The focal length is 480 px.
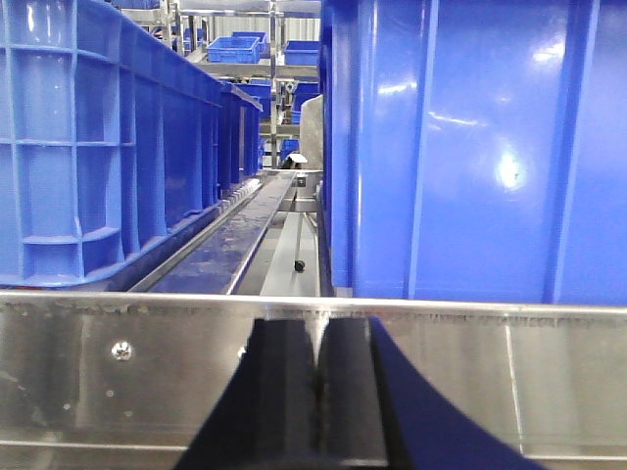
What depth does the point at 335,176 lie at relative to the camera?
264 millimetres

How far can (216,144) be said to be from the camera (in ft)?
2.035

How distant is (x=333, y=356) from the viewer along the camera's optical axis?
96mm

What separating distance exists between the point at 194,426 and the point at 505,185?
192 millimetres

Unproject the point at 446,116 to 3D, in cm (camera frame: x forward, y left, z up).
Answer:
(23.7, -6.6, 5.1)

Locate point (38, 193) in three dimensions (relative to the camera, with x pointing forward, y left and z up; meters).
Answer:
(0.260, 0.145, 0.014)

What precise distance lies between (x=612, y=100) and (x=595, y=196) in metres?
0.047

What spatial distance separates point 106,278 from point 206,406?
0.100 meters

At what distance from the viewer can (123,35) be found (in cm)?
29.3

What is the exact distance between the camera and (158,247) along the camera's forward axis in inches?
14.55

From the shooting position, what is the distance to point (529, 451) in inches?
9.07

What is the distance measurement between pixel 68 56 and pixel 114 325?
0.454 ft

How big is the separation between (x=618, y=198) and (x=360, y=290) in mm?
131

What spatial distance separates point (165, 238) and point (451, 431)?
34.8cm

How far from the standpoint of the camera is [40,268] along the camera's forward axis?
261 millimetres

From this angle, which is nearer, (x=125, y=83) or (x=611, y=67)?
(x=611, y=67)

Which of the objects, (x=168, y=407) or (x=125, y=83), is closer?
(x=168, y=407)

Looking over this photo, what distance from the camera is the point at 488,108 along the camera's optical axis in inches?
9.32

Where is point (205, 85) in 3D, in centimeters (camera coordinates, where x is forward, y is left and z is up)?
(54.4, 11.8, 15.1)

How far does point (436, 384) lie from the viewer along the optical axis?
0.756ft
